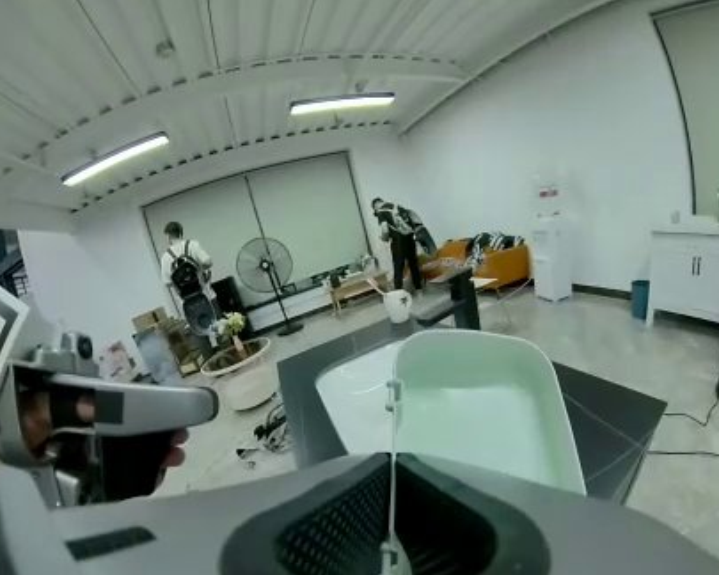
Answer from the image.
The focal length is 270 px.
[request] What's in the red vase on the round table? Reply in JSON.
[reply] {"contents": "flowers", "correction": "the vase is not red; it looks brown"}
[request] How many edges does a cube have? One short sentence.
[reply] A cube has twelve edges.
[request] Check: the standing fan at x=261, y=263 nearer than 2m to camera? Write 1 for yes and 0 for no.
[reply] 0
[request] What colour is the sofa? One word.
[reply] Orange
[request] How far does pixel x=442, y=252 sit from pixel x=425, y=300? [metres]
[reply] 1.0m
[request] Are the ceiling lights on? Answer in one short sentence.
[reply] Yes, the ceiling lights are on.
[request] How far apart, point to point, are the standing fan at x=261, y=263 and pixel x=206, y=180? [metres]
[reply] 1.6m
